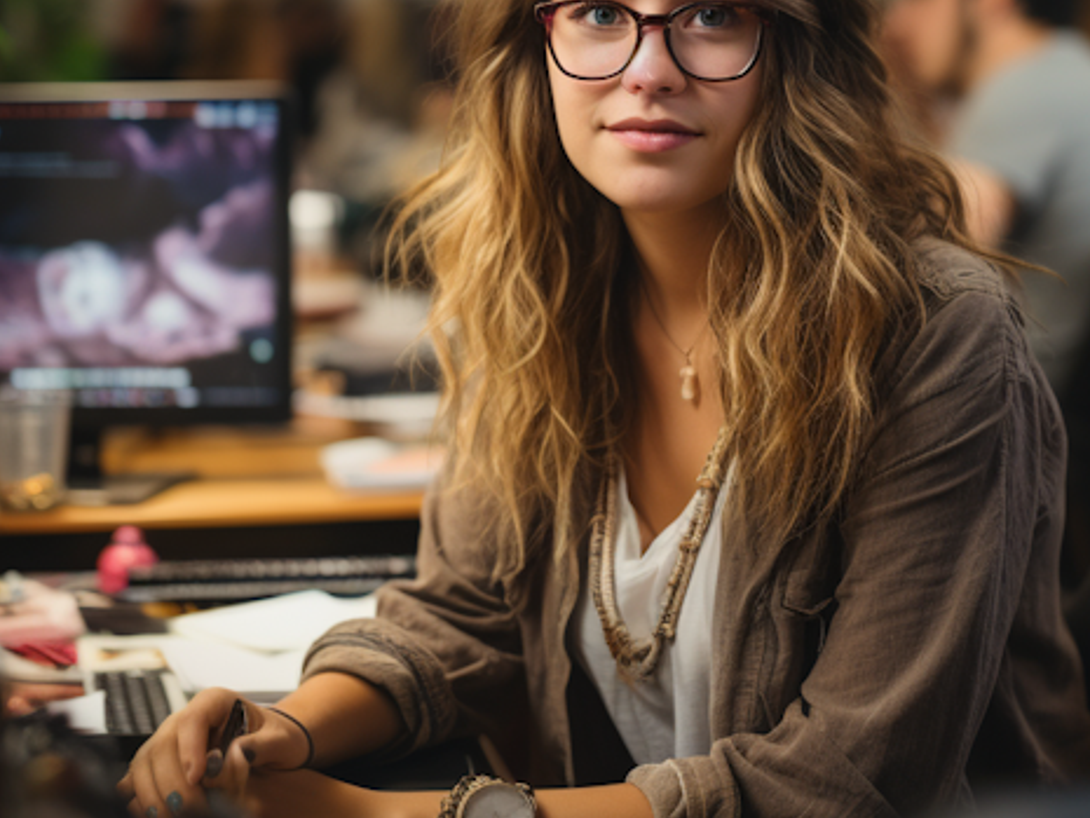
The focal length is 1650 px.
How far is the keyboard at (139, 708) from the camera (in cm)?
141.1
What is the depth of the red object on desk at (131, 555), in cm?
184.7
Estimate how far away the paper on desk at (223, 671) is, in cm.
149.3
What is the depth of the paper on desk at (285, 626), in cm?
163.6
